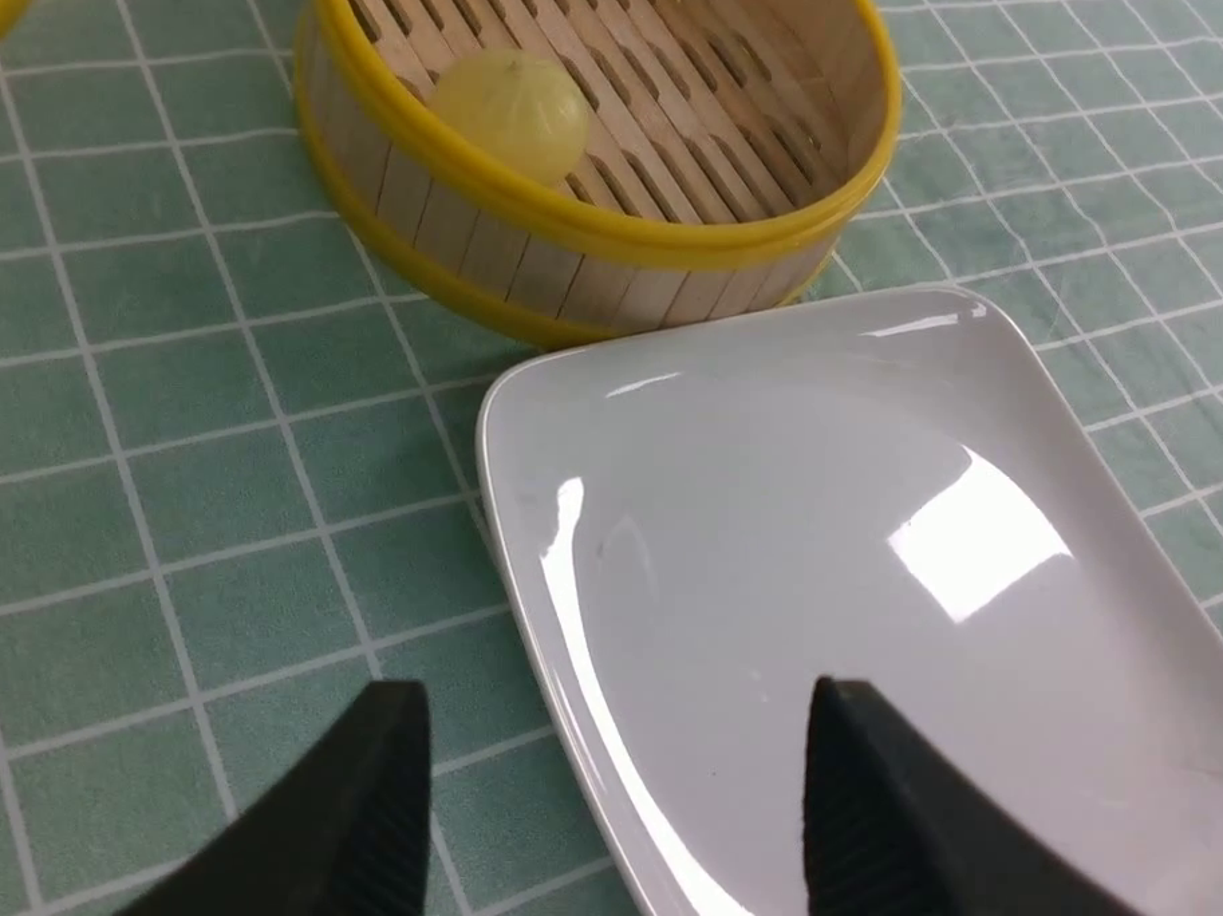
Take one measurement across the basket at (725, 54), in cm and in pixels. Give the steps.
Actual size ≈ 21.0 cm
Edge pixels: (307, 149), (891, 149)
Size in pixels = 891 - 307 = 584 px
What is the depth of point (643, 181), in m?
0.458
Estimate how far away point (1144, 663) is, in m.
0.429
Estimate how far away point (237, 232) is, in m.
0.415
